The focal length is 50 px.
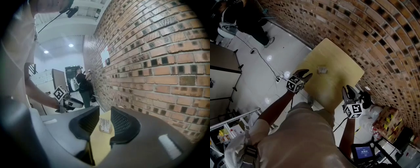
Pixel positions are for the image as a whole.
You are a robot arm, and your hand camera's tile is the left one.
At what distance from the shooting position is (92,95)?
8.554 feet

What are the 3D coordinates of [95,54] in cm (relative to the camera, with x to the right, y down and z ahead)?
(-29.1, -78.0, 126.3)

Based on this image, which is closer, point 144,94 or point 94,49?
point 144,94

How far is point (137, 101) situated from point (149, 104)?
119 millimetres

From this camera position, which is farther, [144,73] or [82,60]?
[82,60]

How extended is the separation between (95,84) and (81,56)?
4882 mm

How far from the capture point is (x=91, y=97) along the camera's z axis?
2.53 m

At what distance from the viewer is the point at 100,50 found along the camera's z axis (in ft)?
3.05

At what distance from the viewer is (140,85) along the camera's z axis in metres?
0.38

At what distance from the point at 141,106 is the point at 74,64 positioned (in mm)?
6113

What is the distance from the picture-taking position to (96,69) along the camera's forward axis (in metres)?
1.35

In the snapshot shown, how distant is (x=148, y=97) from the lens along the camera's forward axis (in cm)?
32.1

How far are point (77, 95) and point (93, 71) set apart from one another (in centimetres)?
288.0

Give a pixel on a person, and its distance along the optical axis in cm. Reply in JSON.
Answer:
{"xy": [81, 85], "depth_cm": 148.9}

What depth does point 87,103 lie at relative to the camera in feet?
5.19

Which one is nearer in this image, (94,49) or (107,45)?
(107,45)

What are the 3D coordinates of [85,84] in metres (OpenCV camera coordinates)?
(-0.649, 0.085, 1.576)

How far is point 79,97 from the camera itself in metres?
3.11
